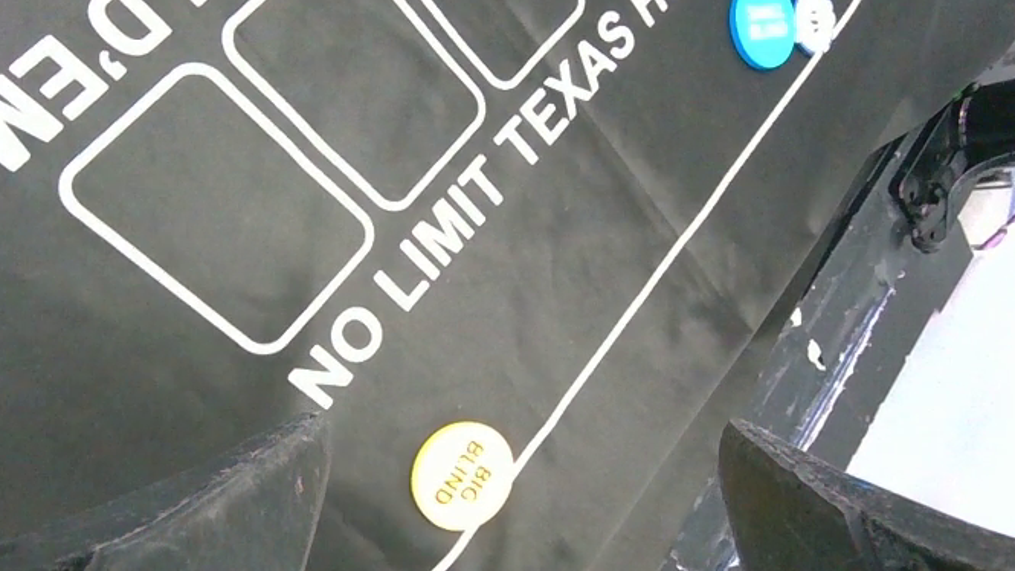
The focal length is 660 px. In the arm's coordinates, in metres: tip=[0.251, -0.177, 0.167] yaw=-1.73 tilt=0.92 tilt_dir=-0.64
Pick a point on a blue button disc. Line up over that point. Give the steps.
Blue button disc: pixel (770, 23)
Going straight down, the gripper lands at: (339, 365)
Offset right in the image ≈ 0.247 m
Offset up in the image ≈ 0.185 m
Image right, in the arm's axes = (cos(yaw), sin(yaw)) = (cos(-1.73), sin(-1.73)) = (-0.159, -0.987)
Image up, in the arm's axes = (-sin(yaw), cos(yaw)) = (0.987, -0.159)
Move = offset right × image right + offset up × image up = 0.247 × (-0.159, -0.987) + 0.185 × (0.987, -0.159) = (0.143, -0.273) m
New position = tip + move = (0.251, -0.177) + (0.143, -0.273) = (0.394, -0.450) m
Length of the move = √(0.143² + (-0.273)²) = 0.308 m
Lined up already (within 0.02 m)? 0.308 ≥ 0.02, so no
